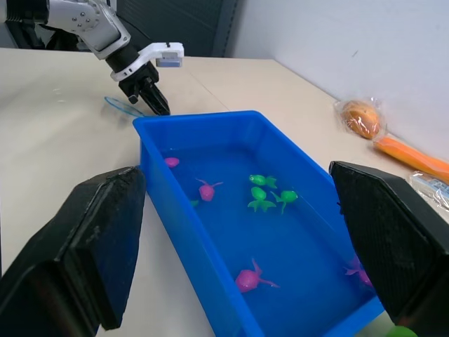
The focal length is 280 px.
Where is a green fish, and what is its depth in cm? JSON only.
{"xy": [259, 194], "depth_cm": 35.0}
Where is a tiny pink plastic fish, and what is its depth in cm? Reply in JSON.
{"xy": [248, 280], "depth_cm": 25.9}
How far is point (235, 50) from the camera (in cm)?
102.5
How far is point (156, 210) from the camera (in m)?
0.307
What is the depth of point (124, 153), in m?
0.386
